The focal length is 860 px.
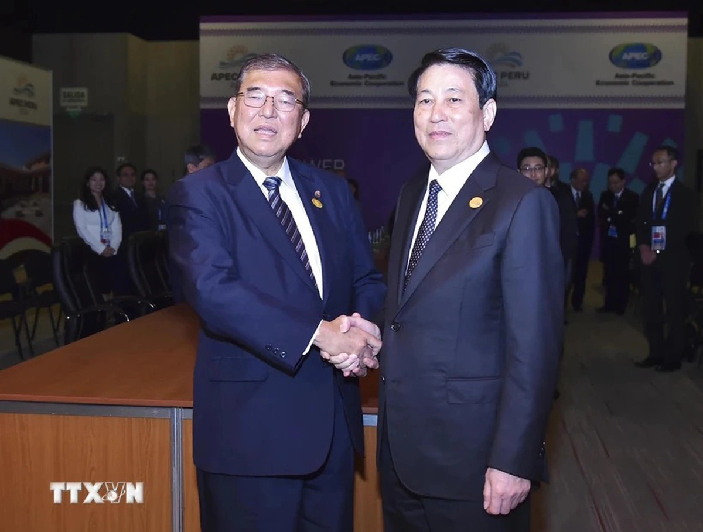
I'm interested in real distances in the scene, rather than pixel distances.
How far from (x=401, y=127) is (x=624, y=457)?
30.2 ft

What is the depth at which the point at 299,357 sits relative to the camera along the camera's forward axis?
1.86 meters

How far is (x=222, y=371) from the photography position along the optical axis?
1.95 metres

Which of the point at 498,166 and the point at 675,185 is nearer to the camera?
the point at 498,166

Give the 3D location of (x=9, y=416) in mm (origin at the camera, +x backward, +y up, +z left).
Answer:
(-2578, -451, 1026)

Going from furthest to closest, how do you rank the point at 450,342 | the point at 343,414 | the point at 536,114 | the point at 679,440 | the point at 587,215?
the point at 536,114, the point at 587,215, the point at 679,440, the point at 343,414, the point at 450,342

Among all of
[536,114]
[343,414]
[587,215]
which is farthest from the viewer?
[536,114]

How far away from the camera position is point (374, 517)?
8.68 ft

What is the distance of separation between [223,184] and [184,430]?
3.05 feet

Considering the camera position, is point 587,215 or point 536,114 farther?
point 536,114

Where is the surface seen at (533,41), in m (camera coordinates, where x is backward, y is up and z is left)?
(-12.43, 3.24, -2.63)

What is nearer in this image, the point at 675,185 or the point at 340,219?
the point at 340,219

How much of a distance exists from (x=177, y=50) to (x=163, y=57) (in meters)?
0.30

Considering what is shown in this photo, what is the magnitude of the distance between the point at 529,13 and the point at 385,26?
2.12m

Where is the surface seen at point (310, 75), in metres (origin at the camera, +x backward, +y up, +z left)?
(-12.92, 2.86, 0.62)

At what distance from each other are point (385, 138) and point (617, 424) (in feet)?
28.3

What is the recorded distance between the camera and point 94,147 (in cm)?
1436

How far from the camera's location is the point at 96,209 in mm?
7633

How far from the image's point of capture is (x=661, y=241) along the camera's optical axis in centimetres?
632

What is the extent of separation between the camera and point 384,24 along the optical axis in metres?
12.7

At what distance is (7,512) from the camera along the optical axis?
8.52 ft

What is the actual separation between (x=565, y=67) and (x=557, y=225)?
11.5 m

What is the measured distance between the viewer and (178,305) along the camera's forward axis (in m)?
4.73
